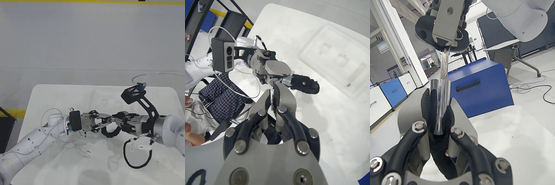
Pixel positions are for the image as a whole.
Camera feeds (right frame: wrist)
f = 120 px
Operator: Depth reading at the blue cabinet at (x=485, y=84)?
Options: 708 mm | 1440 mm | 2928 mm
Robot: 708 mm
Operator: Find the distance between the blue cabinet at (x=485, y=84) and the lock at (x=440, y=102).
Options: 132 mm | 61 mm | 286 mm | 620 mm
Robot: 620 mm
Operator: Of the spot at (x=502, y=123) and the lock at (x=440, y=102), which is a longer way from the camera?
Options: the lock at (x=440, y=102) | the spot at (x=502, y=123)
Robot: the spot at (x=502, y=123)
Operator: Give an estimate of the distance between the spot at (x=485, y=124) and the spot at (x=508, y=64).
Options: 2093 mm | 1288 mm
Robot: 2093 mm
Operator: i need the depth for the spot at (x=508, y=64)
Options: 1249 mm | 4821 mm | 2454 mm | 9471 mm
Robot: 2454 mm
Operator: Quick one: depth of the spot at (x=509, y=158)?
Options: 386 mm | 1397 mm | 203 mm | 734 mm
Robot: 386 mm
Operator: Can you tell if the spot at (x=417, y=96) is more than 45 mm away from the camera?
Options: No | Yes
Robot: Yes
